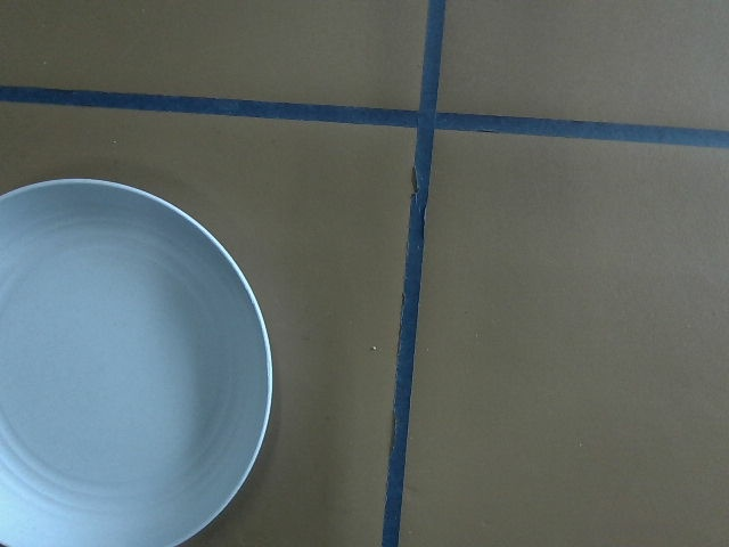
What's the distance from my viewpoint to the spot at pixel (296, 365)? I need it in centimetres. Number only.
33
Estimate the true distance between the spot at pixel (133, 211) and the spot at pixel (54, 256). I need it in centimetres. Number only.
6
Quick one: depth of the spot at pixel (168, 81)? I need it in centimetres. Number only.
33
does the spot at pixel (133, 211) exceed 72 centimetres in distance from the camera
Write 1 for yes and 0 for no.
0
